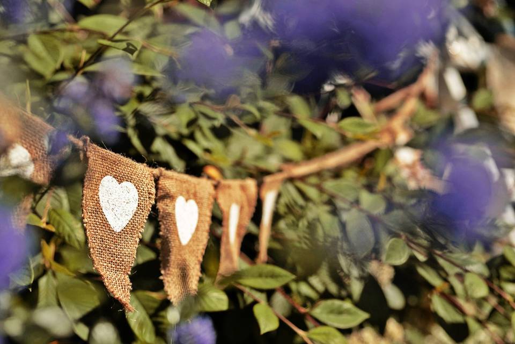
<question>Using depth, how far is the blurred burlap flag at pixel (x=116, y=215) from the green leaf at pixel (x=262, y=277)? Reply in plain English.</question>
<answer>Looks like 20.1 centimetres.</answer>
<question>Distance of the green leaf at pixel (x=262, y=277) from the lens? Reply in plain English.</question>
<answer>74.6 centimetres from the camera.</answer>
<question>How far does the blurred burlap flag at pixel (x=116, y=215) lie from the point of view of this shot? Reply in plain English.</question>
<answer>I'd estimate 59.2 centimetres.</answer>
